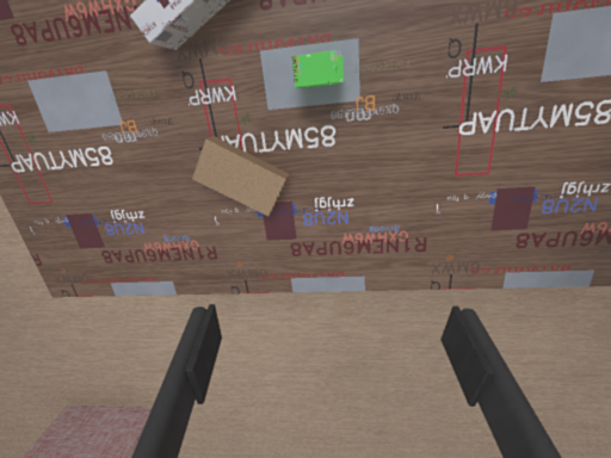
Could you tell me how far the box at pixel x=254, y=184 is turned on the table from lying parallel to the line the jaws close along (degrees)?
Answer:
26°
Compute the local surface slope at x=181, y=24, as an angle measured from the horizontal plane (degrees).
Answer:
90°
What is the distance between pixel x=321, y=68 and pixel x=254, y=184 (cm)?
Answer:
14.3cm
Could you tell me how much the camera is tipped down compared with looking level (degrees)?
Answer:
65°
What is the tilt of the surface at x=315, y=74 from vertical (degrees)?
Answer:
90°
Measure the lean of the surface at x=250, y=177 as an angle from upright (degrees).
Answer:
90°
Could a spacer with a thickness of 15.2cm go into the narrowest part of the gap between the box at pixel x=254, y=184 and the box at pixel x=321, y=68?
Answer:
no
